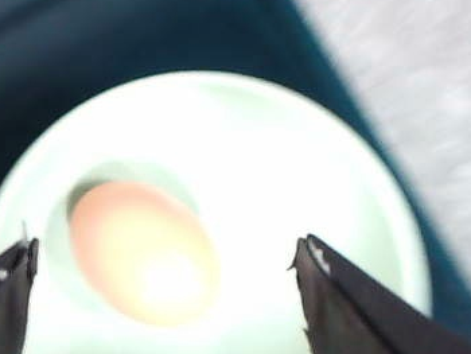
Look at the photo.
the egg at (146, 253) est. width: 1.9 inches
the egg at (146, 253) longest dimension: 2.6 inches
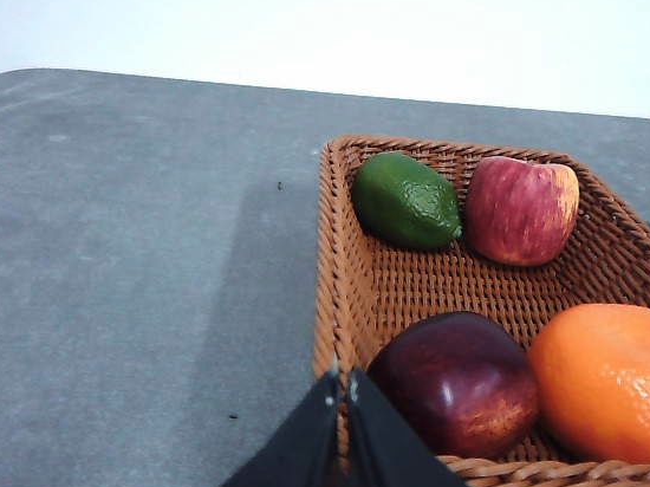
the red apple at (520, 203) est. width: 2.7 inches
